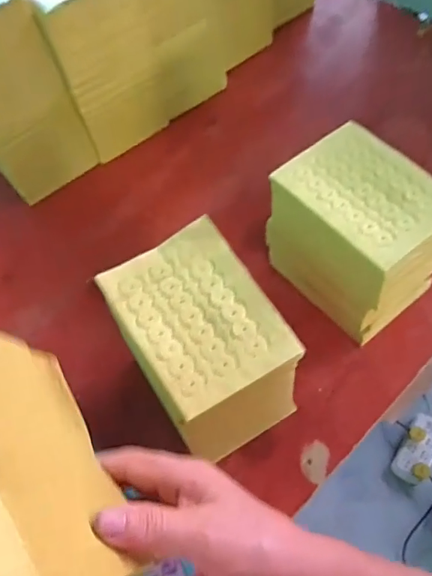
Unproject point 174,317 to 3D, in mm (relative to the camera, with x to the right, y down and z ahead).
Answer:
(-36, 30, 394)

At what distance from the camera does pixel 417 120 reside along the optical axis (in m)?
0.74

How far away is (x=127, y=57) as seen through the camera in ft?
2.08

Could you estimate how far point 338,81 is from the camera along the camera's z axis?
2.679 ft

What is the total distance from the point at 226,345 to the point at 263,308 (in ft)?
0.15

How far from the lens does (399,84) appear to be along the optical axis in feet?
2.55

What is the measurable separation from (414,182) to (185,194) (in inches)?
12.00

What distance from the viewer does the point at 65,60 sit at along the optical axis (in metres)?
0.59

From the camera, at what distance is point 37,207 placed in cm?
67.2

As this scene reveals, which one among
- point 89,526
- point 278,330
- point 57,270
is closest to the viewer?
point 89,526

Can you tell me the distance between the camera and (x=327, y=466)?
0.46 metres

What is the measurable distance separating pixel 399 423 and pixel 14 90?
4.050 ft

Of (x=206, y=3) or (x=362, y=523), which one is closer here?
(x=206, y=3)

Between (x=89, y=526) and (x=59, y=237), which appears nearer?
(x=89, y=526)

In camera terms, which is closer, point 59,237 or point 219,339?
point 219,339

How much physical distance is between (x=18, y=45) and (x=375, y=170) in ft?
1.34

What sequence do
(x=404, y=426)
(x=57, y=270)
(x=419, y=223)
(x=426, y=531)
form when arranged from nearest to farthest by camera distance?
(x=419, y=223), (x=57, y=270), (x=426, y=531), (x=404, y=426)

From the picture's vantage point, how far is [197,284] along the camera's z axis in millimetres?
410

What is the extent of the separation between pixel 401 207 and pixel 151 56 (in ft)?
1.31

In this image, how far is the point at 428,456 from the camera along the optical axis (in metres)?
1.23

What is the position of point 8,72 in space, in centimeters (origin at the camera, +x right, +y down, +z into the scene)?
(-23.1, -23.1, 56.2)

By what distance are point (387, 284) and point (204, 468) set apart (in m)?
0.26

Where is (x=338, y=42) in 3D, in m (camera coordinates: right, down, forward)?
(0.211, -0.403, 0.841)
